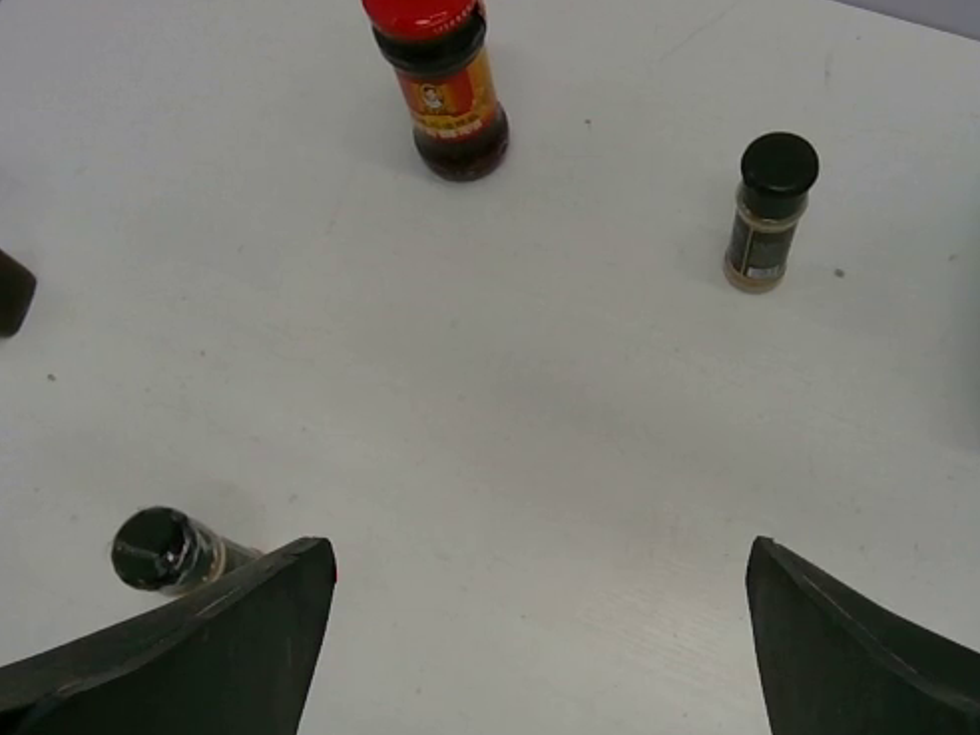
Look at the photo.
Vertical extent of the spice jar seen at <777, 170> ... 4.1 in
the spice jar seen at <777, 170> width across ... 1.4 in
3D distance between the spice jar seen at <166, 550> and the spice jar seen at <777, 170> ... 14.2 in
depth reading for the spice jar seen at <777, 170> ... 16.1 in
